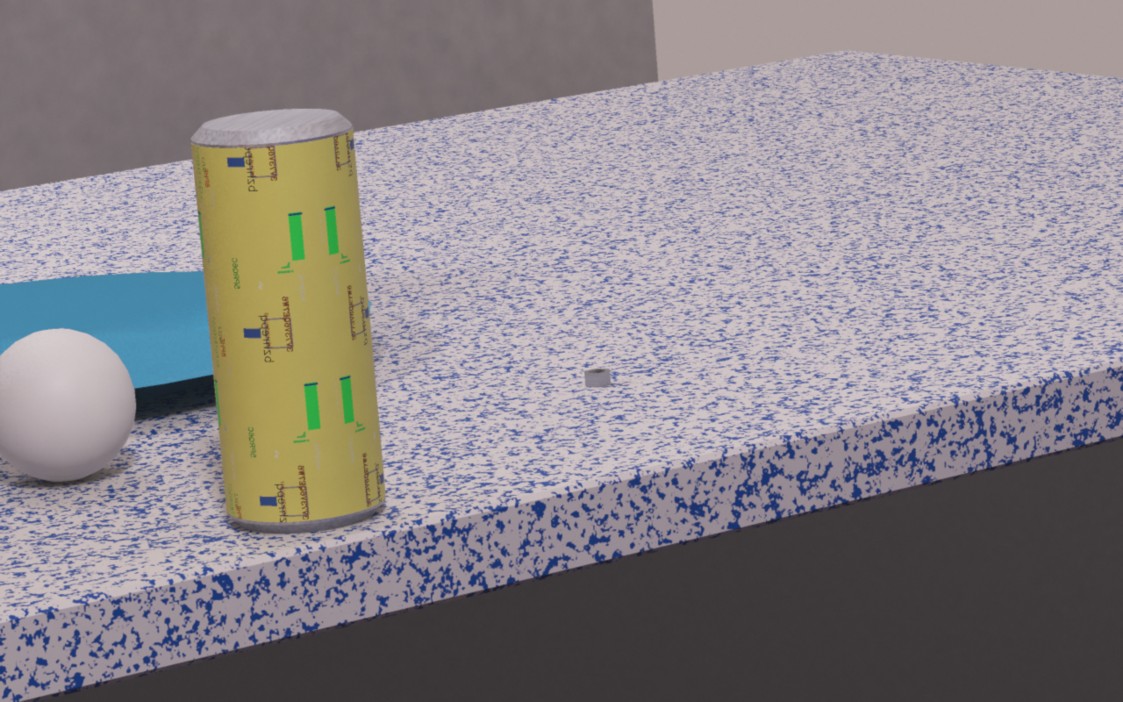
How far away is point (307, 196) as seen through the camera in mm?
1290

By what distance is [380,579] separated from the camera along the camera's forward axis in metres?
1.31

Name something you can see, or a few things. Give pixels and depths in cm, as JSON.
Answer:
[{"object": "nut", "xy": [597, 377], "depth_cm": 150.2}, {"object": "can", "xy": [289, 319], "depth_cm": 129.6}]

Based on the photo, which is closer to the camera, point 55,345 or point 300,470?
point 300,470

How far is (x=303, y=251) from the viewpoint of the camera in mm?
1293

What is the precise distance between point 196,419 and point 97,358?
109 mm

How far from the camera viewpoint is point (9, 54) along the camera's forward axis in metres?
5.59

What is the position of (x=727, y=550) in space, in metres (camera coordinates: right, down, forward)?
(0.210, 0.252, 5.048)

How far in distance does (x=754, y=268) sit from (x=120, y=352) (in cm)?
28.0

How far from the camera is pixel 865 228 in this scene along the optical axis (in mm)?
1794

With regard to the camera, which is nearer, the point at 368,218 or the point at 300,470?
the point at 300,470

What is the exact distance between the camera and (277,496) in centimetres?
130.8

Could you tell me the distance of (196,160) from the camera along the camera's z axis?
1302 millimetres

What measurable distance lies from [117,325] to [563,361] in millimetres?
227

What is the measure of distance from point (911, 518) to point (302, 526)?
3.87m

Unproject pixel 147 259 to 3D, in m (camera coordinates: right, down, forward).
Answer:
(-0.193, -0.043, 1.864)

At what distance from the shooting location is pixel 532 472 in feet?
4.51

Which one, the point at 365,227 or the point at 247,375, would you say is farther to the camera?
the point at 365,227
